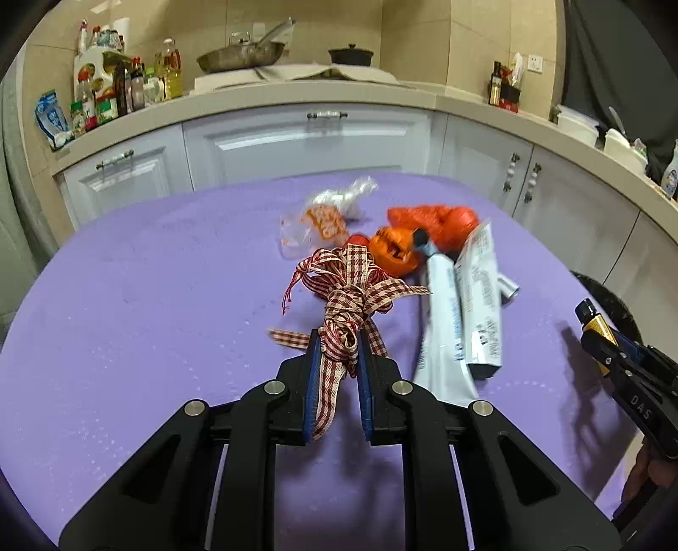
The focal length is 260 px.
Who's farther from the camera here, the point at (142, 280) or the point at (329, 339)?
The point at (142, 280), I'd say.
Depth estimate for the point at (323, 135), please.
Maybe 68.5 cm.
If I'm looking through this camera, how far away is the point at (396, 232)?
Looks like 21.7 cm.
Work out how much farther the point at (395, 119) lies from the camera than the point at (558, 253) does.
by 21.4 cm
